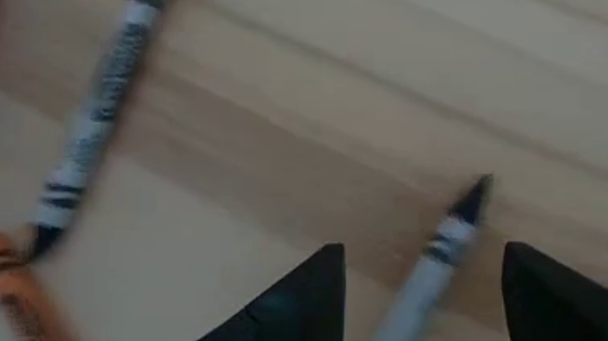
Tell me if the tool tip is pointed at the grey crayon at x=92, y=126 with no more than 5 centimetres of miss. (Y/N)
Answer:
N
Tell me the distance between the camera and the grey crayon at x=92, y=126. (in centimeters) Digits only.
Answer:
14.9
